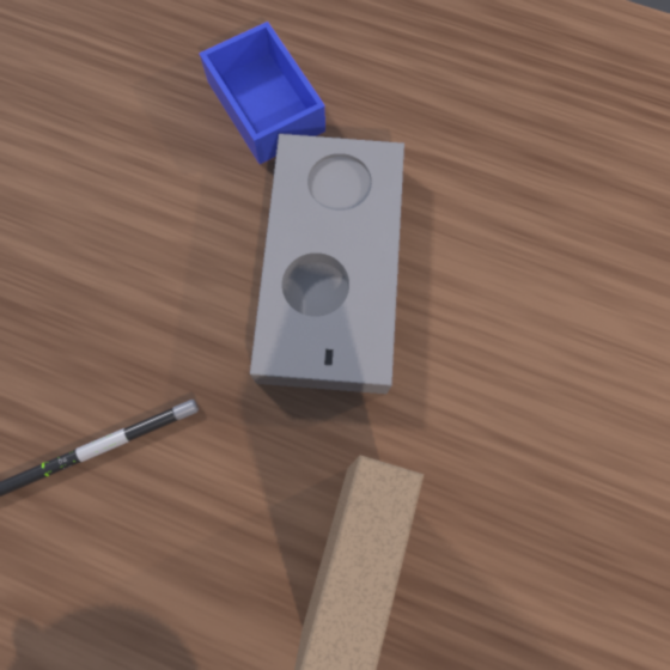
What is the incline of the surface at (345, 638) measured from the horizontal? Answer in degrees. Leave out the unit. 0
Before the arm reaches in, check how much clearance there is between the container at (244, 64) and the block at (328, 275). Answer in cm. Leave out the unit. 0.4
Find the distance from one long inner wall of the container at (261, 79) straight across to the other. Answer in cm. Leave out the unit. 4.1
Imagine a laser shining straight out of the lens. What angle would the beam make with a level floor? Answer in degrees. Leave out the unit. 75
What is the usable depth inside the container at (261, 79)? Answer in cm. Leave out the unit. 2.2
